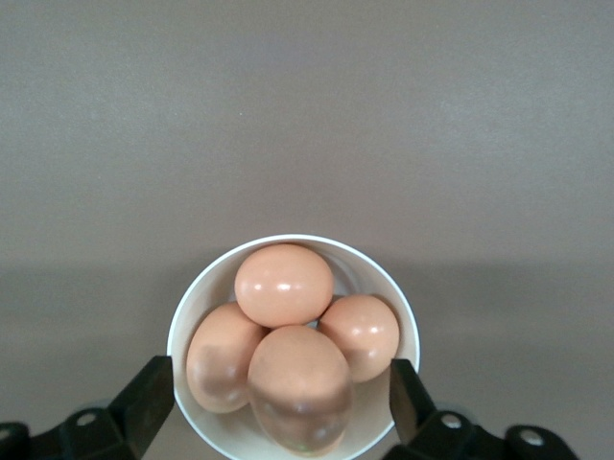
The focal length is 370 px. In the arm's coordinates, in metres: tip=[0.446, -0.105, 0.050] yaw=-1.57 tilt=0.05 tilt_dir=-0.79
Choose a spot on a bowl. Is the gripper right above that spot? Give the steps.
Bowl: pixel (233, 433)
Spot straight below the gripper: (284, 366)
Error right in the picture ~ -0.027 m
Error up in the picture ~ -0.042 m
Picture right, in the arm's axes = (cos(yaw), sin(yaw)) = (cos(-1.57), sin(-1.57)) = (0.001, -1.000)
Picture up, in the arm's axes = (-sin(yaw), cos(yaw)) = (1.000, 0.001)
Move = error right * picture right + error up * picture up = -0.027 * (0.001, -1.000) + (-0.042) * (1.000, 0.001) = (-0.042, 0.027) m
Goal = tip + move = (0.446, -0.105) + (-0.042, 0.027) = (0.404, -0.078) m
Distance to move = sqrt((-0.042)**2 + 0.027**2) = 0.050 m
Lined up (within 0.02 m)? 0.050 >= 0.02, so no
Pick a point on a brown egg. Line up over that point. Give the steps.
Brown egg: pixel (299, 382)
Spot straight below the gripper: (284, 366)
Error right in the picture ~ 0.006 m
Error up in the picture ~ 0.001 m
Picture right, in the arm's axes = (cos(yaw), sin(yaw)) = (cos(-1.57), sin(-1.57)) = (0.001, -1.000)
Picture up, in the arm's axes = (-sin(yaw), cos(yaw)) = (1.000, 0.001)
Move = error right * picture right + error up * picture up = 0.006 * (0.001, -1.000) + 0.001 * (1.000, 0.001) = (0.001, -0.006) m
Goal = tip + move = (0.446, -0.105) + (0.001, -0.006) = (0.447, -0.111) m
Distance to move = sqrt(0.001**2 + (-0.006)**2) = 0.006 m
Already lined up (within 0.02 m)? 0.006 < 0.02, so yes
